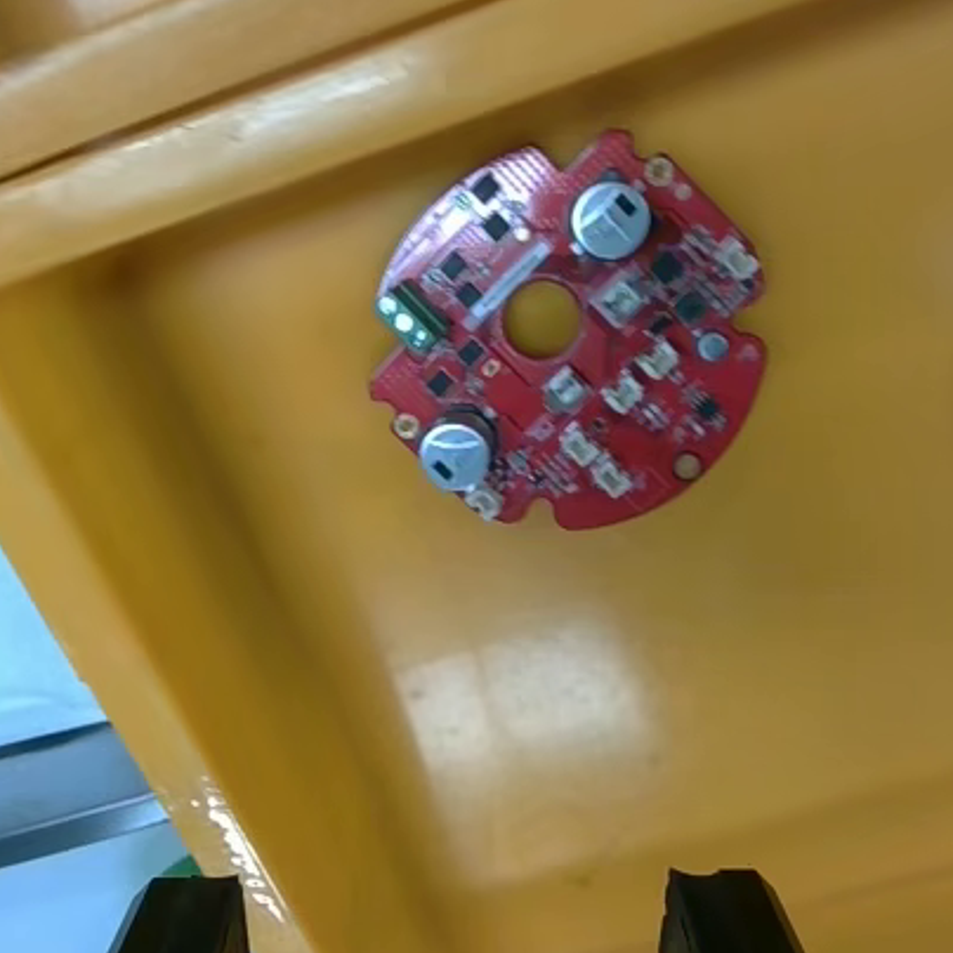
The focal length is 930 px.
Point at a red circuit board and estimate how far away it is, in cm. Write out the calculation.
Pixel: (659, 371)
Edge pixels: (438, 201), (706, 469)
Size in the image = √((706 − 438)² + (469 − 201)²) = 379 px
Actual size ≈ 9.1 cm
Depth = focal length × actual size / size in the image = 930 × 9.1 / 379 = 22.3 cm
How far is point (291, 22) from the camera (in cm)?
14.5
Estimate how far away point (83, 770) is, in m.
0.266
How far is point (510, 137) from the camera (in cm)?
20.9
